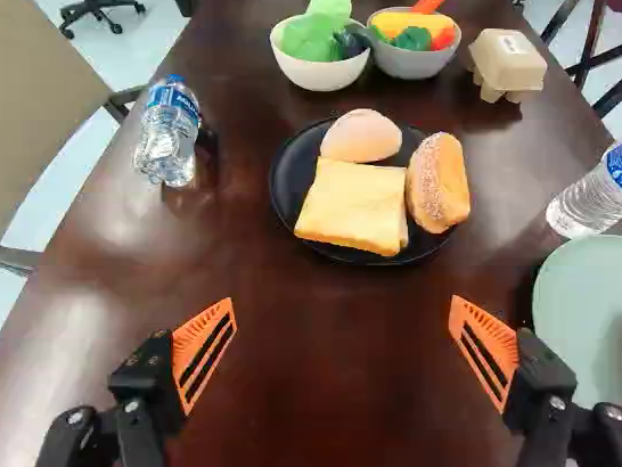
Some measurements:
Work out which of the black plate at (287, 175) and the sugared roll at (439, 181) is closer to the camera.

sugared roll

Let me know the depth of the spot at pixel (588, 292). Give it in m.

0.258

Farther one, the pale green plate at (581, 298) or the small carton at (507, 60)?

small carton

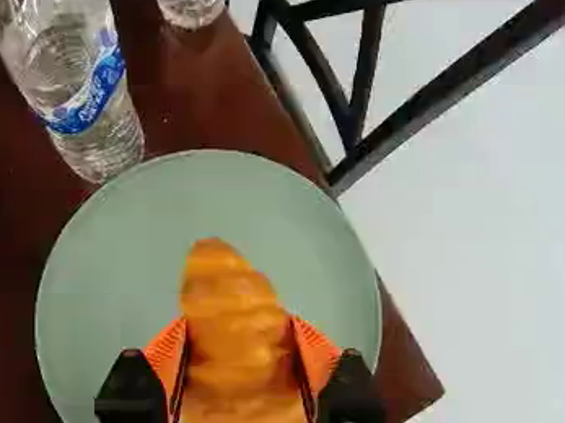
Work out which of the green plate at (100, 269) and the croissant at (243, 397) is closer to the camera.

croissant

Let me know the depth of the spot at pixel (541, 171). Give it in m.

1.293

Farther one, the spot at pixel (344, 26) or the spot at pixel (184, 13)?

spot at pixel (344, 26)

